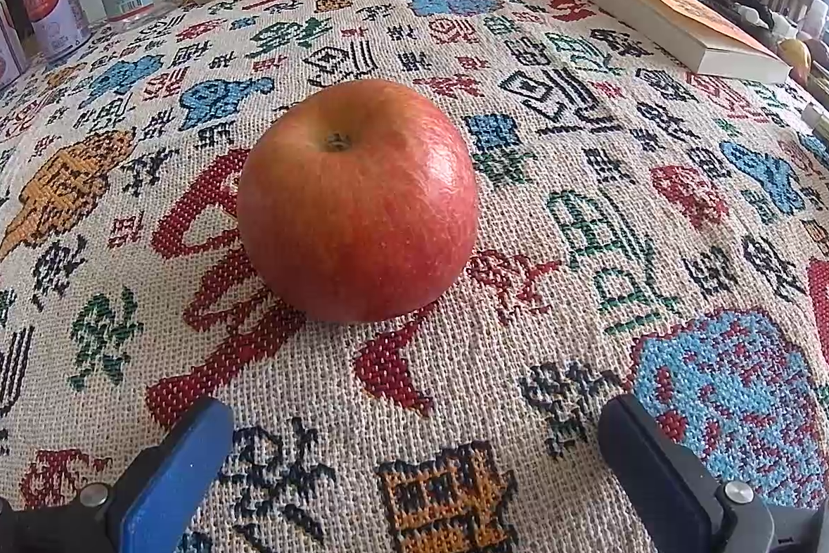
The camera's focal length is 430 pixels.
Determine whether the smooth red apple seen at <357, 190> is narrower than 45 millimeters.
no
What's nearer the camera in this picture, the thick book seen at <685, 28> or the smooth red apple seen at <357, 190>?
smooth red apple
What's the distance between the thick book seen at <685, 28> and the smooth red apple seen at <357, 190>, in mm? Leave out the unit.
300
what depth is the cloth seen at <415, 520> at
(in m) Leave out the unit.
0.095
